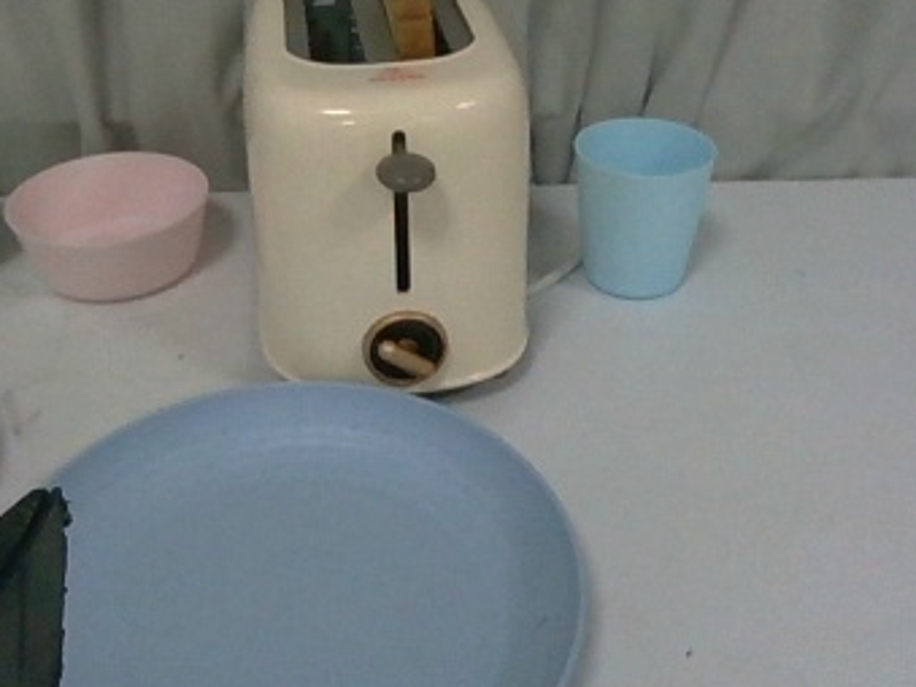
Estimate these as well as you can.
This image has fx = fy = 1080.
1. Distance the end effector must still advance to draw level with the blue plate seen at (295, 607)? Report lengths in centimetres.
Approximately 21.5 cm
2. Compute the x-y correction (gripper frame, no approach) needed to point the gripper at the blue plate seen at (295, 607). Report lengths in centimetres.
Left: 3.9 cm, down: 25.6 cm
